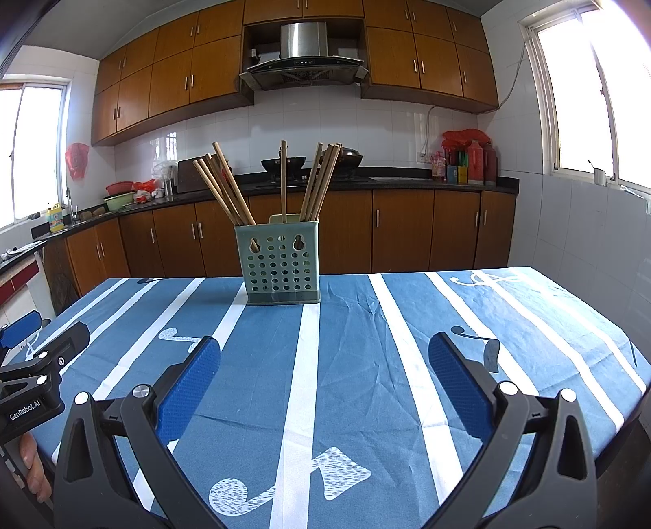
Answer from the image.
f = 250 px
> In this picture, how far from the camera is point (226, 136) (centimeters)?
184.1 cm
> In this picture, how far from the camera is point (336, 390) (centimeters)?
25.2 cm
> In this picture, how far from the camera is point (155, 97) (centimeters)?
132.9 cm
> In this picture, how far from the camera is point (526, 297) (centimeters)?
40.0 cm
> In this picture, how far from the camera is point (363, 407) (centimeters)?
22.8 cm
